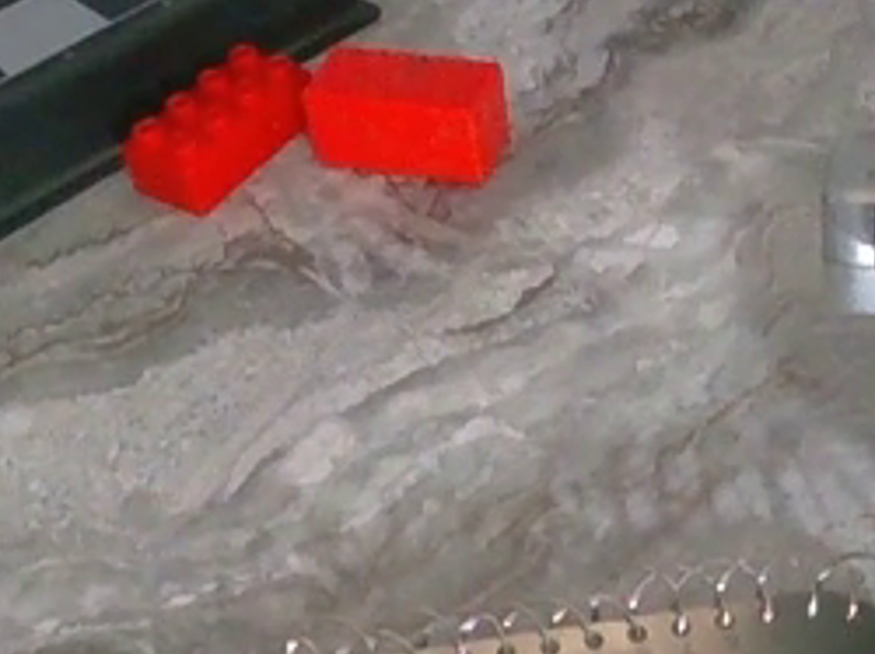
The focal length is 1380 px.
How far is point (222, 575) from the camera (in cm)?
34.8
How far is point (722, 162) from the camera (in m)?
0.442
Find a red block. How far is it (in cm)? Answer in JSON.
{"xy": [386, 110], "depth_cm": 43.7}
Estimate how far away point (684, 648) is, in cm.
31.8
